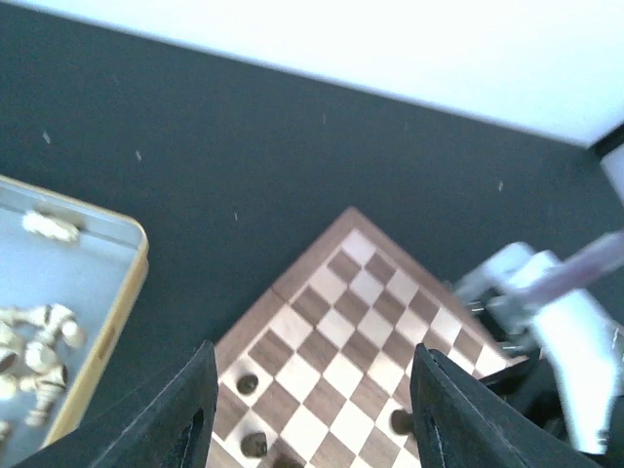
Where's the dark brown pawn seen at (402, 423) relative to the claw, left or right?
right
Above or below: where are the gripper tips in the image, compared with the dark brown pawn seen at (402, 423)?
above
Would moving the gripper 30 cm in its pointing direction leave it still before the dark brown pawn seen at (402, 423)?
no
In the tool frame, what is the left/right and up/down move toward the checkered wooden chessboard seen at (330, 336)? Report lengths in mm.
right 11 mm, down 163 mm
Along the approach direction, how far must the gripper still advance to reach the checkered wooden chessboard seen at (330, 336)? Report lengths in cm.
20.5 cm
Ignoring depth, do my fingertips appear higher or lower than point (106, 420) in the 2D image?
higher
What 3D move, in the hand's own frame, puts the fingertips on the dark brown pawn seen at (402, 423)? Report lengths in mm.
right 75 mm, down 222 mm, forward 160 mm
